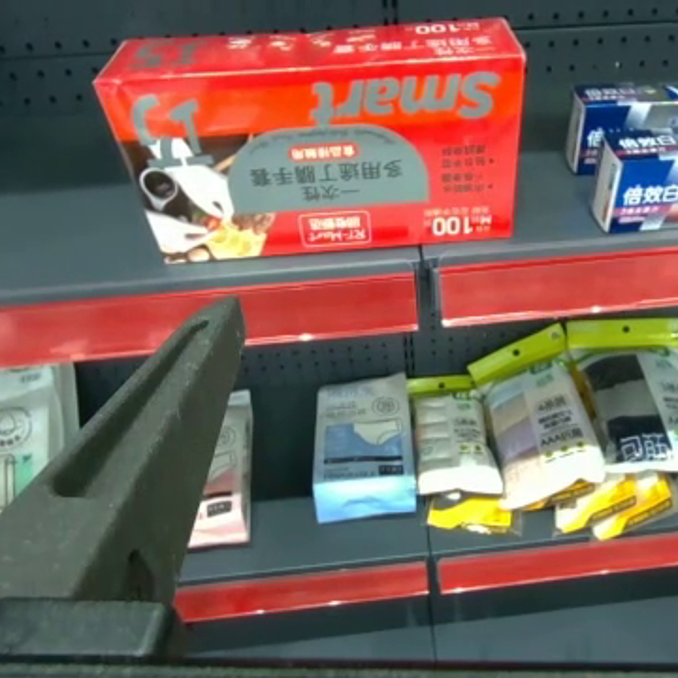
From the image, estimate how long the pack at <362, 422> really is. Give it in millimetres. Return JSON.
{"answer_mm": 179}
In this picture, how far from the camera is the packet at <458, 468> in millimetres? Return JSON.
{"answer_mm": 771}
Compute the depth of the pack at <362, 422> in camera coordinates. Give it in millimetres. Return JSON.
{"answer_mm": 798}
